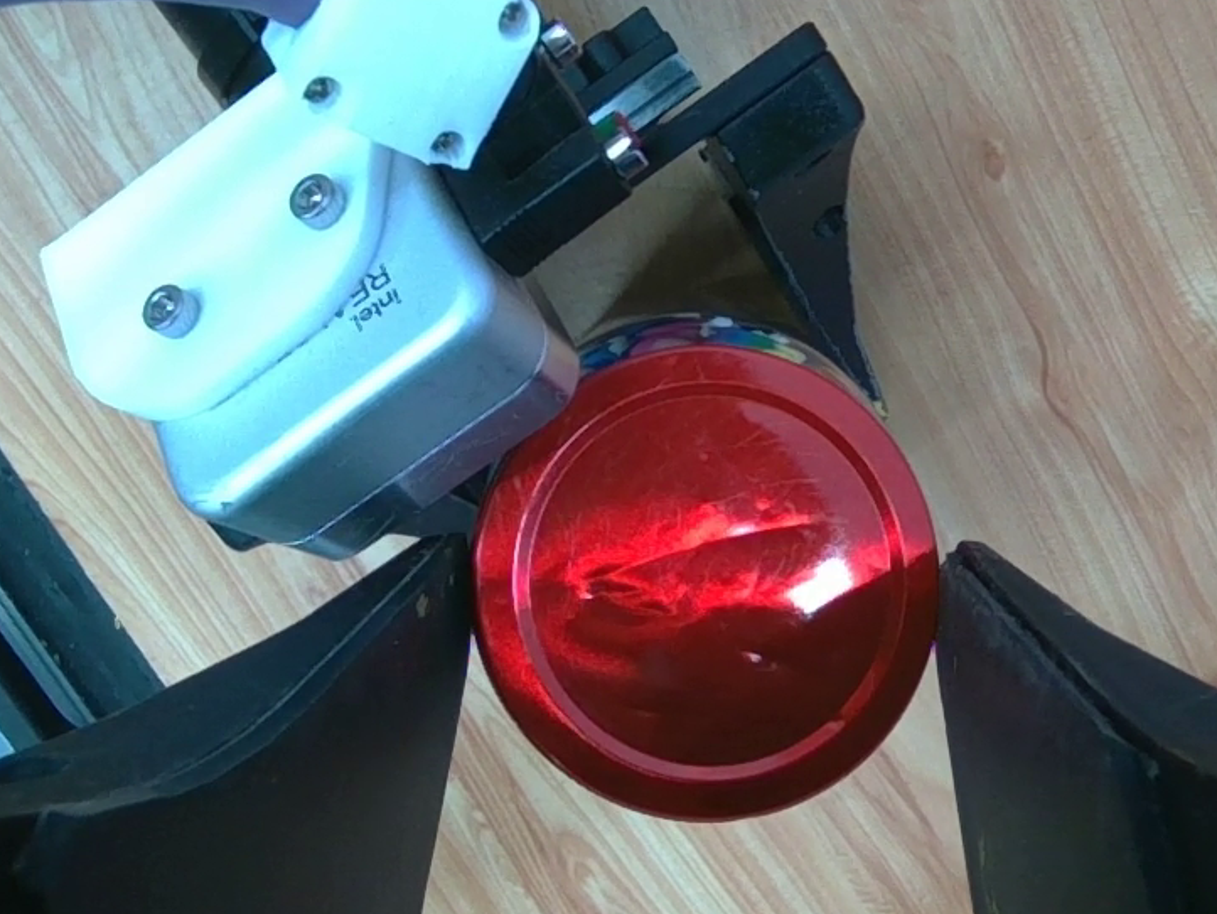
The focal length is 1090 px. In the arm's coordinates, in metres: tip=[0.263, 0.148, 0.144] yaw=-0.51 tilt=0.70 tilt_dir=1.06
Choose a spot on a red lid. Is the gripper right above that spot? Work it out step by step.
Red lid: pixel (705, 533)
Where the gripper would land: (691, 568)
Error right in the image ~ 0.002 m
Error up in the image ~ 0.008 m
Image right, in the arm's axes = (cos(yaw), sin(yaw)) = (cos(-0.51), sin(-0.51)) = (0.873, -0.488)
Image up, in the arm's axes = (-sin(yaw), cos(yaw)) = (0.488, 0.873)
Move = error right * image right + error up * image up = 0.002 * (0.873, -0.488) + 0.008 * (0.488, 0.873) = (0.006, 0.006) m
Target = tip + move = (0.263, 0.148) + (0.006, 0.006) = (0.269, 0.154) m
Length of the move = sqrt(0.006**2 + 0.006**2) = 0.008 m
Lined up (within 0.02 m)? 0.008 < 0.02, so yes
